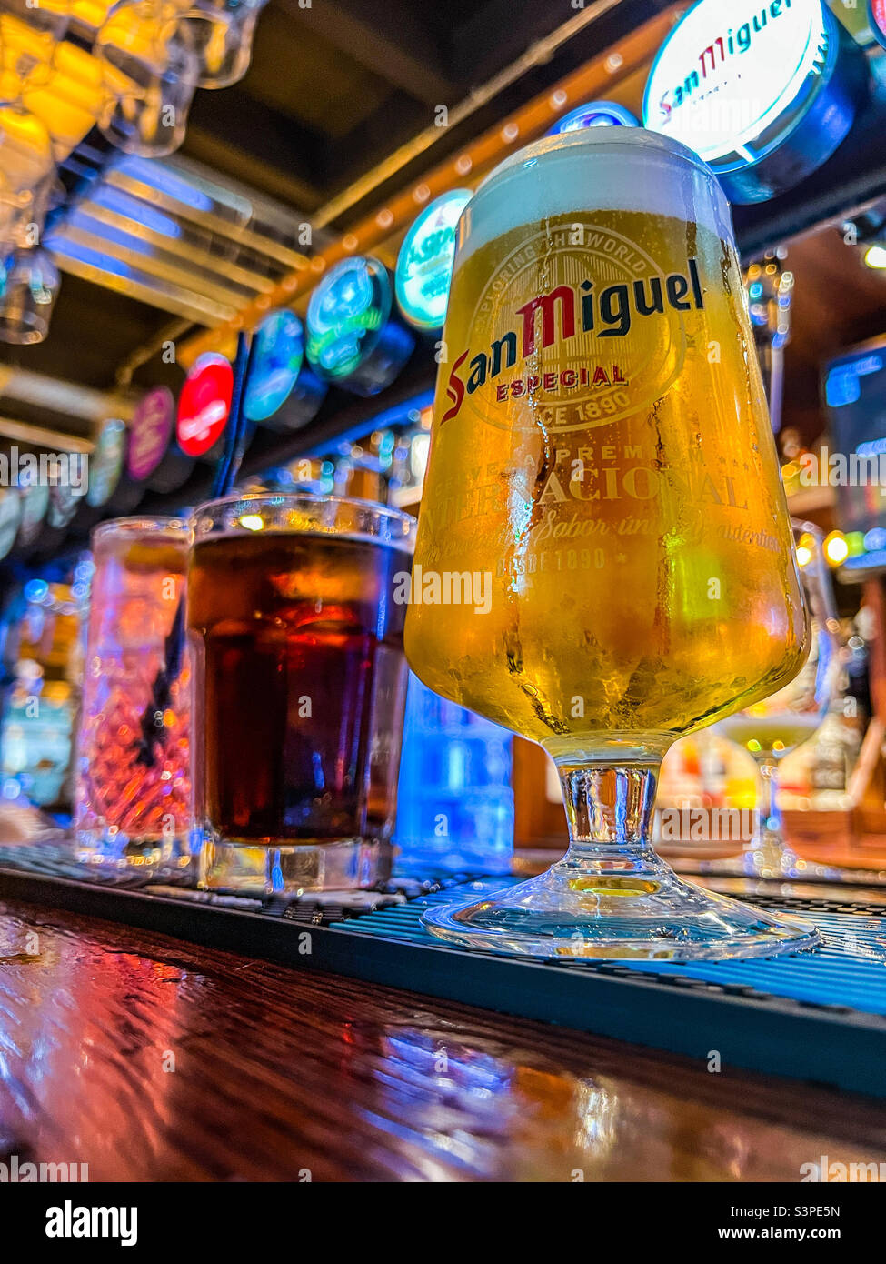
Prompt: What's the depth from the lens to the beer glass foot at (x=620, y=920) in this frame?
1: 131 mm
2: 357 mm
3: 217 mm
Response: 3: 217 mm

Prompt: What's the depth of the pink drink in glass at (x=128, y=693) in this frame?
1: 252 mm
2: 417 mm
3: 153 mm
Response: 2: 417 mm

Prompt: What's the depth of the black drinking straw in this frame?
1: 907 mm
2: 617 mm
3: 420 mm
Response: 3: 420 mm

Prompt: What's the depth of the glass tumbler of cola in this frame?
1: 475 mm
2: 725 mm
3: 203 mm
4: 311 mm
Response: 4: 311 mm

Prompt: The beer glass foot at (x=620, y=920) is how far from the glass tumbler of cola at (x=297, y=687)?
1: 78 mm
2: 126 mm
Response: 2: 126 mm

